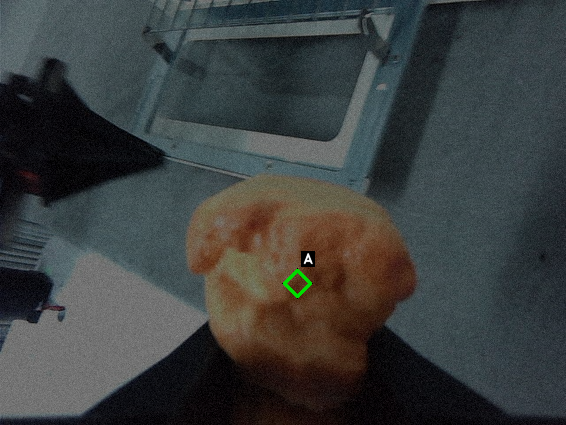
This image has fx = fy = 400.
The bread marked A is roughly 4.6 centimetres across.
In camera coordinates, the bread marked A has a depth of 7.6 centimetres.
